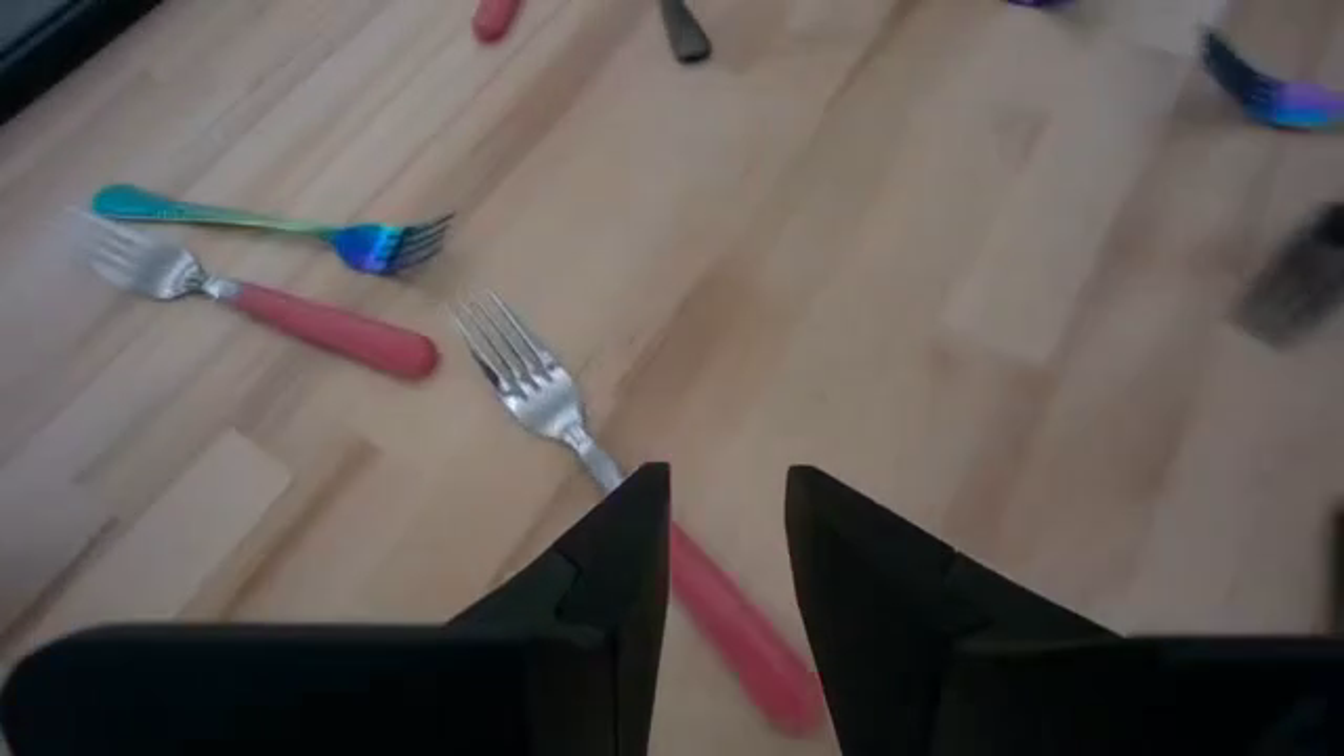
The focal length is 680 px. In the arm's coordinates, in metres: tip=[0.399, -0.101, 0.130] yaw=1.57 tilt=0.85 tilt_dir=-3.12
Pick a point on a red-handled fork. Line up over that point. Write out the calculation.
Red-handled fork: at (141, 263)
Where the gripper would land: (720, 631)
Gap right in the image: about -0.267 m
Gap up in the image: about 0.166 m
Image right, in the arm's axes = (cos(yaw), sin(yaw)) = (cos(1.57), sin(1.57)) = (0.001, 1.000)
Image up, in the arm's axes = (-sin(yaw), cos(yaw)) = (-1.000, 0.001)
Move = gap right * image right + gap up * image up = -0.267 * (0.001, 1.000) + 0.166 * (-1.000, 0.001) = (-0.166, -0.267) m
Goal = tip + move = (0.399, -0.101) + (-0.166, -0.267) = (0.233, -0.368) m
Distance to move = sqrt((-0.166)^2 + (-0.267)^2) = 0.314 m
Lined up before moving (within 0.02 m)? 0.314 >= 0.02, so no
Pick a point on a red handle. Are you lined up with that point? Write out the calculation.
Red handle: at (778, 679)
Where the gripper would land: (720, 631)
Gap right in the image: about 0.018 m
Gap up in the image: about -0.015 m
Image right, in the arm's axes = (cos(yaw), sin(yaw)) = (cos(1.57), sin(1.57)) = (0.001, 1.000)
Image up, in the arm's axes = (-sin(yaw), cos(yaw)) = (-1.000, 0.001)
Move = gap right * image right + gap up * image up = 0.018 * (0.001, 1.000) + (-0.015) * (-1.000, 0.001) = (0.015, 0.018) m
Goal = tip + move = (0.399, -0.101) + (0.015, 0.018) = (0.414, -0.083) m
Distance to move = sqrt(0.015^2 + 0.018^2) = 0.023 m
Lined up (within 0.02 m)? 0.023 >= 0.02, so no
